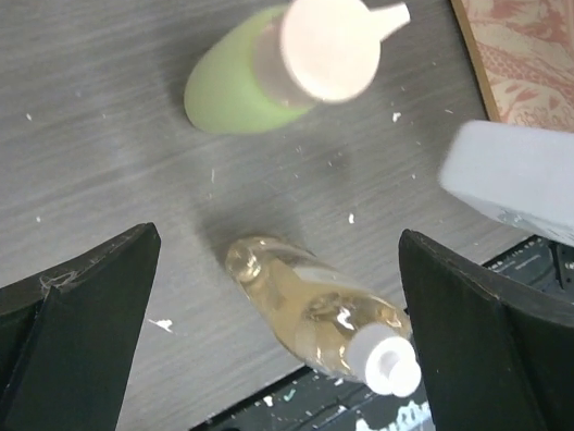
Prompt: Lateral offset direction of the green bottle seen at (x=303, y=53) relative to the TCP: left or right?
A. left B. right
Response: B. right

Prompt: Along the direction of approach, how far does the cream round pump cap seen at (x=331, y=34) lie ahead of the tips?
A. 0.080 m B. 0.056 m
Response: A. 0.080 m

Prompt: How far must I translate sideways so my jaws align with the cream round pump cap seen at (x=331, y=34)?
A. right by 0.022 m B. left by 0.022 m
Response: A. right by 0.022 m

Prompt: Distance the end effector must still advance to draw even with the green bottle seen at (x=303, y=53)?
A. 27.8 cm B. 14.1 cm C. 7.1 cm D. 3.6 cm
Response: C. 7.1 cm

